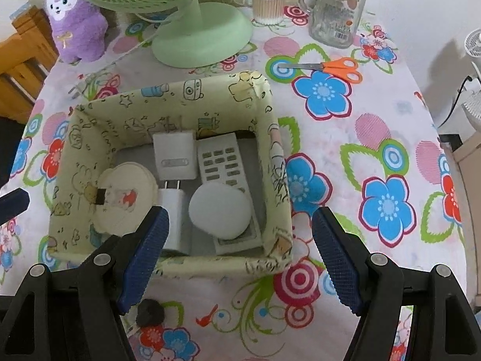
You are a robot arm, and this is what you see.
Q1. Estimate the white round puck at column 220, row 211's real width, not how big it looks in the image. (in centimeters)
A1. ~5 centimeters

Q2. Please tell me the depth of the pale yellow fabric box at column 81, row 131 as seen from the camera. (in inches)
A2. ~8 inches

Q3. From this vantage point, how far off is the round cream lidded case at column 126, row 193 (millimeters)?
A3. ~205 millimeters

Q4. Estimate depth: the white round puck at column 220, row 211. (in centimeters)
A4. ~20 centimeters

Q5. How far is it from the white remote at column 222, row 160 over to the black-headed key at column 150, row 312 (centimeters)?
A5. ~18 centimeters

